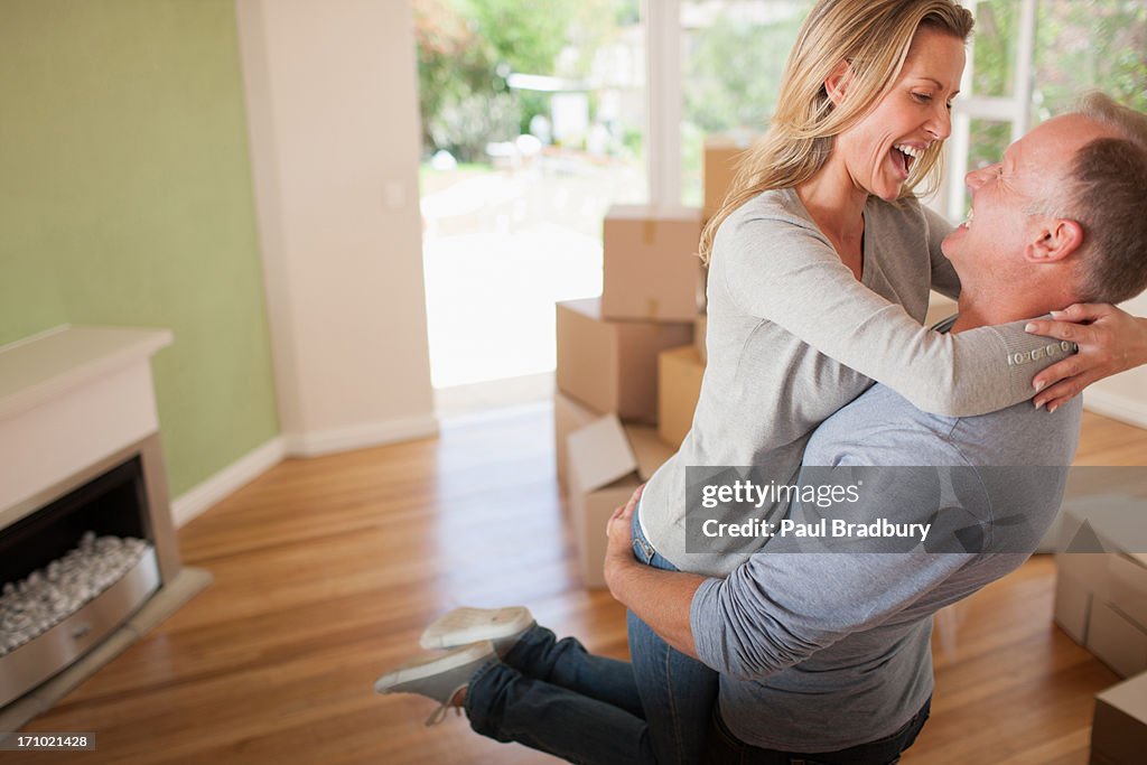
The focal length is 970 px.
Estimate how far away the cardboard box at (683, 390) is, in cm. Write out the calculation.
Opposite edges: (681, 348), (678, 446)
Real span ~ 29.5 cm
Span in pixels = sqrt((681 - 678)**2 + (446 - 348)**2) = 98 px
Depth = focal length * real span / span in pixels = 970 * 29.5 / 98 = 292.0 cm
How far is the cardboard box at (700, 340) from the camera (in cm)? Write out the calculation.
Opposite edges: (701, 313), (701, 362)
Real span ~ 14.5 cm
Span in pixels = 362 - 313 = 49 px
Depth = focal length * real span / span in pixels = 970 * 14.5 / 49 = 287.0 cm
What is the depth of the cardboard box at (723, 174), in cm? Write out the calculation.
Opposite edges: (746, 139), (705, 223)
Real span ~ 29.7 cm
Span in pixels = sqrt((746 - 705)**2 + (223 - 139)**2) = 93 px
Depth = focal length * real span / span in pixels = 970 * 29.7 / 93 = 309.8 cm
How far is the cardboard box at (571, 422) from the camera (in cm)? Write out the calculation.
Opposite edges: (594, 410), (558, 489)
Real span ~ 30.4 cm
Span in pixels = sqrt((594 - 558)**2 + (489 - 410)**2) = 87 px
Depth = focal length * real span / span in pixels = 970 * 30.4 / 87 = 338.9 cm
